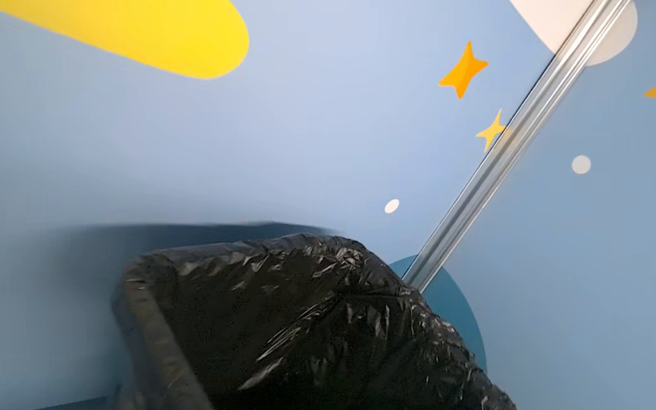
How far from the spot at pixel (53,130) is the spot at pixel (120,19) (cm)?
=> 9.1 centimeters.
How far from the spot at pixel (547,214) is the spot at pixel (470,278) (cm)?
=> 15.9 centimeters.
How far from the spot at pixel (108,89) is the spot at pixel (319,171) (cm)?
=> 22.5 centimeters.
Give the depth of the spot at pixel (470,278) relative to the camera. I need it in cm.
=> 69.1 centimeters.
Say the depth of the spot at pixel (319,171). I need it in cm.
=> 49.0 centimeters.
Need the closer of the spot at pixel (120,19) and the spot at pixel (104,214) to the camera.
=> The spot at pixel (120,19).
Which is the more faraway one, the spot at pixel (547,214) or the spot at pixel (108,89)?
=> The spot at pixel (547,214).
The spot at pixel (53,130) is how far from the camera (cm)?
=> 32.8 centimeters.
